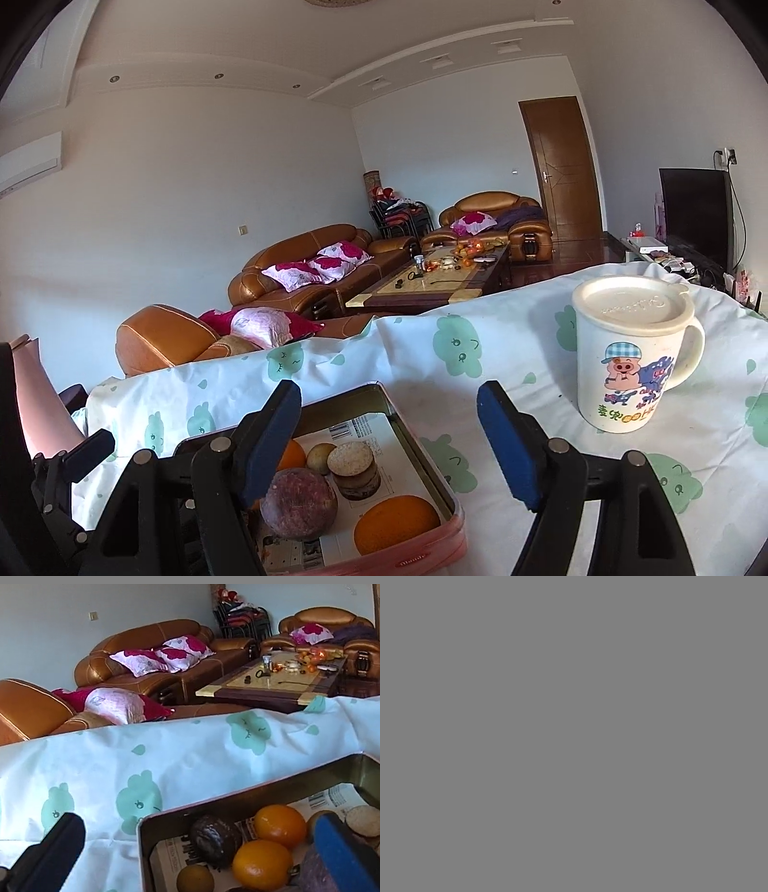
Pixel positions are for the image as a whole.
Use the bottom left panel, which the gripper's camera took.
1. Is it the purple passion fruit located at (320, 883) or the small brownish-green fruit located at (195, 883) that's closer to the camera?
the purple passion fruit
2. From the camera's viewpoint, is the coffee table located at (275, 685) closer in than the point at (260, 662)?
yep
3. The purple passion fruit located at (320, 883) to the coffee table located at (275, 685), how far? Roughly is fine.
156cm
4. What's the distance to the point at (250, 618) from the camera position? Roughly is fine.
362cm
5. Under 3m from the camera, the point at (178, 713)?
yep
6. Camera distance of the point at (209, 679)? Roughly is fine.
256cm
